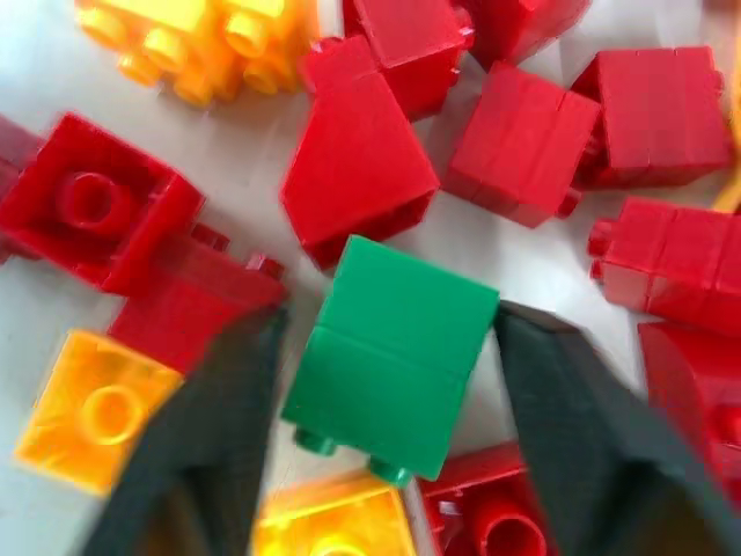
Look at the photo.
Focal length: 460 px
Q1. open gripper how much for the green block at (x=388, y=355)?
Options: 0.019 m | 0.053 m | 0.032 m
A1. 0.032 m

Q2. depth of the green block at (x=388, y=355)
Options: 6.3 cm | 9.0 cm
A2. 9.0 cm

